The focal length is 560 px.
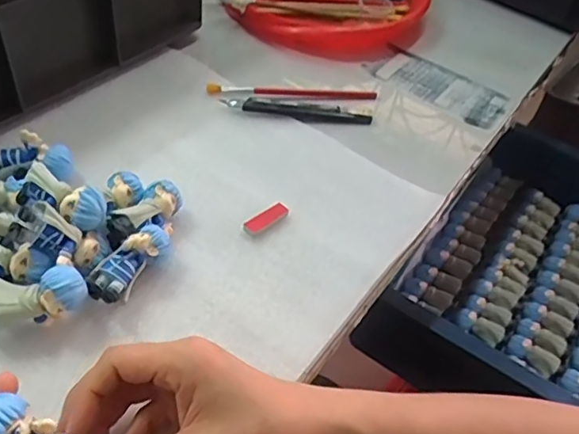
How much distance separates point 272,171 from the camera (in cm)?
46.1

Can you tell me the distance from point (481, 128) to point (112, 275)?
0.385 m

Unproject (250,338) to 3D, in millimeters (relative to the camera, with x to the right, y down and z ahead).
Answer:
(-25, 77, 353)

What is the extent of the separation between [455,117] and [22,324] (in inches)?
16.86

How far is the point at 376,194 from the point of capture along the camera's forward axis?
45.7 centimetres

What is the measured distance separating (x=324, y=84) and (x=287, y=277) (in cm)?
28.9

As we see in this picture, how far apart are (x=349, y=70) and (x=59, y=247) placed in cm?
37.6

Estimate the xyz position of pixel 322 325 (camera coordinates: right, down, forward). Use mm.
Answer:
(21, 70, 365)

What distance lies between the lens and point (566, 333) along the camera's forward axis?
2.186 feet

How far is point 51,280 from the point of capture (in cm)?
31.5

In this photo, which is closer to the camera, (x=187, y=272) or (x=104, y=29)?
(x=187, y=272)

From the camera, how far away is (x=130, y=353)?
265mm

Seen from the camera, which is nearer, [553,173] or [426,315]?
[426,315]

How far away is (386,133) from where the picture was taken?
53.7 cm

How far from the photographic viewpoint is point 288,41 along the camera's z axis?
2.090 feet

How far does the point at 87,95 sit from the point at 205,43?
174mm

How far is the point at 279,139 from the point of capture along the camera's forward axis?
488 millimetres

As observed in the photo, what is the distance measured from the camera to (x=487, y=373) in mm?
558

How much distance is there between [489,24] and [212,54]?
383mm

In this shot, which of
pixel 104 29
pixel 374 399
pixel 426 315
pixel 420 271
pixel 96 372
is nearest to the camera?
pixel 96 372

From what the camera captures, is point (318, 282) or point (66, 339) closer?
point (66, 339)

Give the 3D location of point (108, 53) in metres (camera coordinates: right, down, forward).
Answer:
(-0.166, -0.150, 0.506)

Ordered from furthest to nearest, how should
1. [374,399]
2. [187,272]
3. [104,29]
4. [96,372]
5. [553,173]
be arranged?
[553,173]
[104,29]
[187,272]
[374,399]
[96,372]
